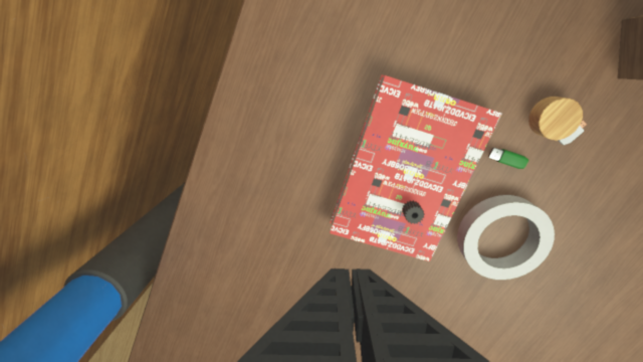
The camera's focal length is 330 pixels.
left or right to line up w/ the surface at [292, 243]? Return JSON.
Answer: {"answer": "left"}
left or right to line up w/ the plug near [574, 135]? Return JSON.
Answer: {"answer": "right"}
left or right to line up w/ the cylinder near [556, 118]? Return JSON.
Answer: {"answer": "right"}
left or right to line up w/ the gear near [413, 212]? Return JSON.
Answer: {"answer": "right"}
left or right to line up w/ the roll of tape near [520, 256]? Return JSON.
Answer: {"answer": "right"}
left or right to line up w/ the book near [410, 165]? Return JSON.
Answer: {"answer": "right"}
